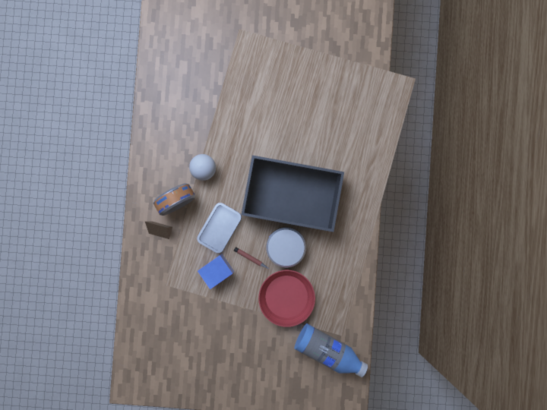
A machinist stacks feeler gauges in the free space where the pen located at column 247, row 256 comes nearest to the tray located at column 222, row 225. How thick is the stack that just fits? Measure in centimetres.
2.0 cm.

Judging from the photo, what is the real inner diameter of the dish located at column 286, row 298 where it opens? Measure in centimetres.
11.7 cm.

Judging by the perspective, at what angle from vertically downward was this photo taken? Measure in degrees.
2 degrees.

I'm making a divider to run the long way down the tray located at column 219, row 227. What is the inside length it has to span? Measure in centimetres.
9.0 cm.

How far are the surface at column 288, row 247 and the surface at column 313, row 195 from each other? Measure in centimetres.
12.9 cm.

